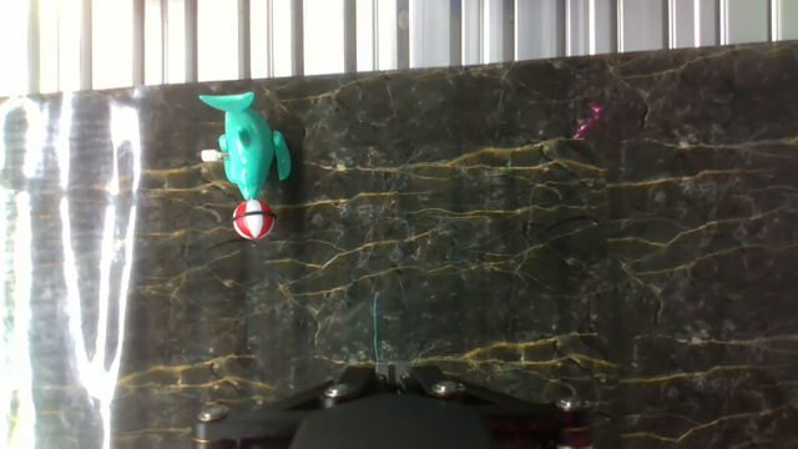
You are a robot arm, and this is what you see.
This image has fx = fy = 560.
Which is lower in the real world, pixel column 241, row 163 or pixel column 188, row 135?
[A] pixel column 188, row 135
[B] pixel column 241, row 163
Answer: A
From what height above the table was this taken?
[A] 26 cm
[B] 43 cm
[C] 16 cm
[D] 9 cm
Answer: B
